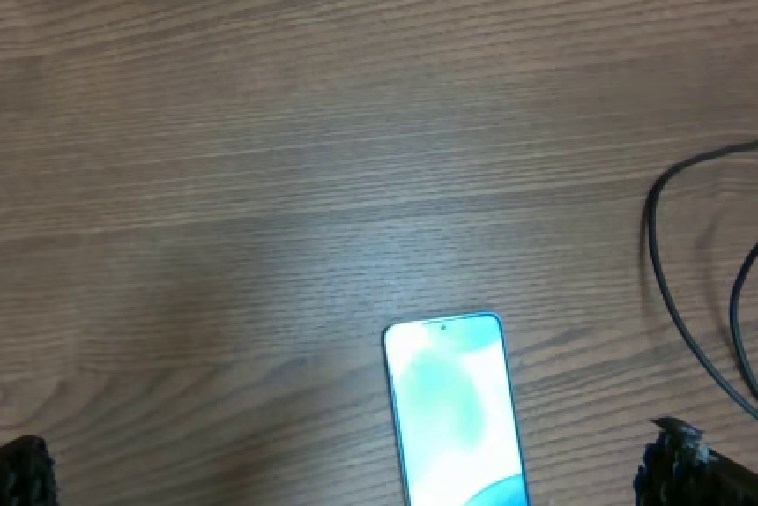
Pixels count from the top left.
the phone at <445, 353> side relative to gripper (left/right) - Right.
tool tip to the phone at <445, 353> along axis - 0.23m.
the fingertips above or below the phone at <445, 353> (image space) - Below.
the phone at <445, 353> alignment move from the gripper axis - 0.07m right, 0.13m down.
